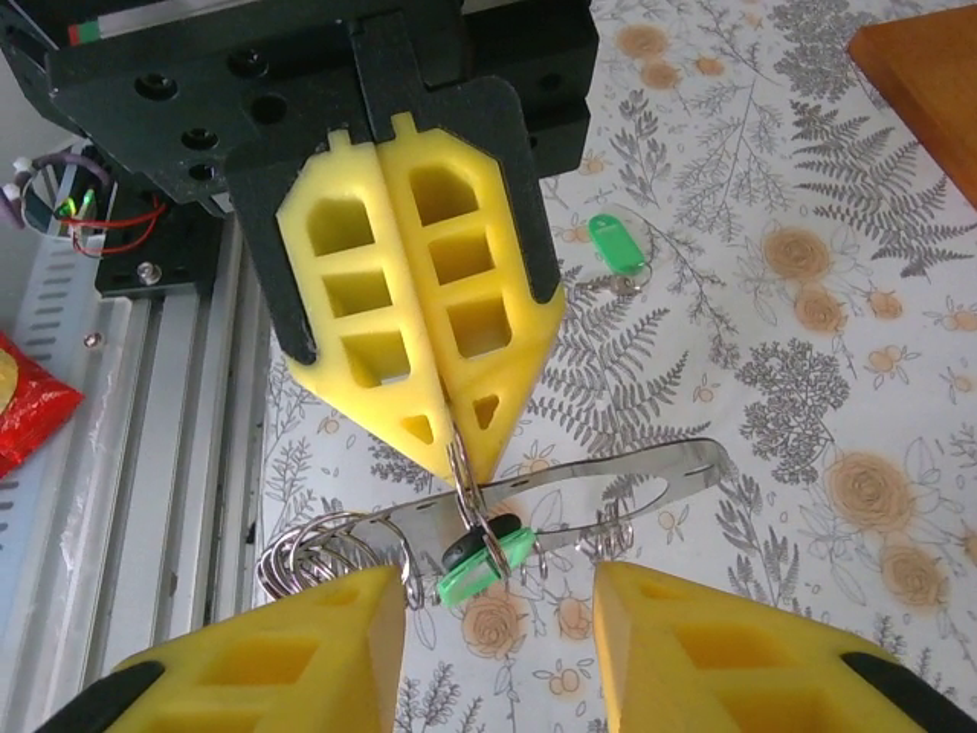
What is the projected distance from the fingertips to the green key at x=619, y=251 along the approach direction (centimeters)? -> 29.0 centimeters
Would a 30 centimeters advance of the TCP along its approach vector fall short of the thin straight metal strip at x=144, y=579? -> No
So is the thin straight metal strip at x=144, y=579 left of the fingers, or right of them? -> Left
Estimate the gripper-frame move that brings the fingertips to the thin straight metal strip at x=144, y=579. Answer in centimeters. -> 17.1 centimeters to the left, 14.6 centimeters down, 15.0 centimeters forward
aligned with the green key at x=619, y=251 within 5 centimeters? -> No
